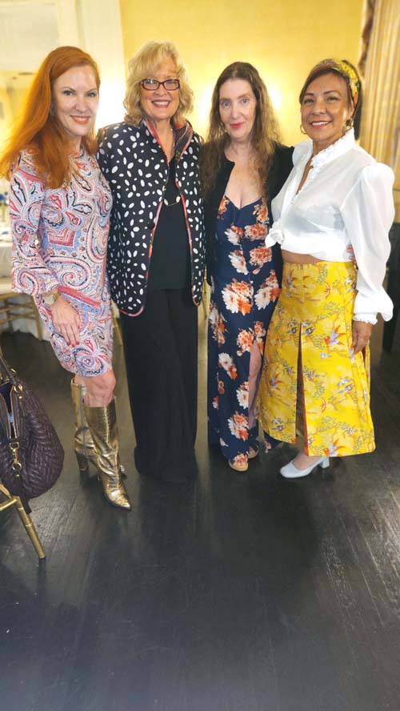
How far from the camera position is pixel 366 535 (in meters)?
1.76

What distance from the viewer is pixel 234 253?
1.78m

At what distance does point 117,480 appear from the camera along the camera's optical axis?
6.32ft

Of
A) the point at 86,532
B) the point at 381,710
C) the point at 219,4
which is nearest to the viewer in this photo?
the point at 381,710

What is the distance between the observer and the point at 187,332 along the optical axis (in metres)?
1.92

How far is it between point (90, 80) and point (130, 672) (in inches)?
66.8

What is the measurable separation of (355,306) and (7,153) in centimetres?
120

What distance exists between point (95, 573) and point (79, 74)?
1579mm

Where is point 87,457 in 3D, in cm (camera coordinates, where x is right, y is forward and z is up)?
(-51, 214, -46)

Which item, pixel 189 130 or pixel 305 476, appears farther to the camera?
pixel 305 476

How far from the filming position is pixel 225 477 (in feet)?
6.84

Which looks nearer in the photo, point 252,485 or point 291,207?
point 291,207

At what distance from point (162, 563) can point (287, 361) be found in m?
0.87

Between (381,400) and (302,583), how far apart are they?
1.43 meters

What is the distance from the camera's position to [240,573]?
1.61 m

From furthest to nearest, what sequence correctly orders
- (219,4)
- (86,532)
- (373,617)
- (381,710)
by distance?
(219,4) > (86,532) > (373,617) > (381,710)

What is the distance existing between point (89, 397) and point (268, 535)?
839 millimetres

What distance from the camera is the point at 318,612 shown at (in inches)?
57.8

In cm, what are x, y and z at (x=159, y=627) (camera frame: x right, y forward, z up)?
(-12, 143, -82)

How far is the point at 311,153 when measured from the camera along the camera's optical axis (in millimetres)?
1693

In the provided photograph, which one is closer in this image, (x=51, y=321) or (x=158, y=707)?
(x=158, y=707)

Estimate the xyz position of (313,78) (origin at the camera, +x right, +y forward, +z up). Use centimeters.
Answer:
(37, 155, 90)

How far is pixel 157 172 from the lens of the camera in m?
1.60
